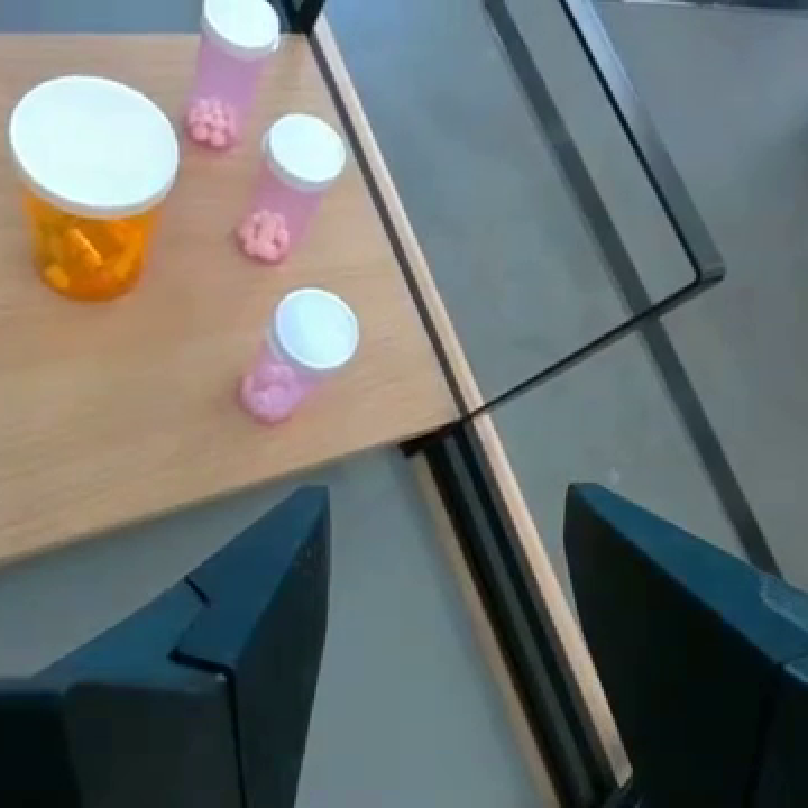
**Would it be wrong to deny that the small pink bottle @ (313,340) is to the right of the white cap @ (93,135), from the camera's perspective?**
yes

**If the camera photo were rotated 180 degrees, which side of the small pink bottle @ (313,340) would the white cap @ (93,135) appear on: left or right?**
right

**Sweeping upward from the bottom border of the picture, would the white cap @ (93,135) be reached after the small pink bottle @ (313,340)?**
yes

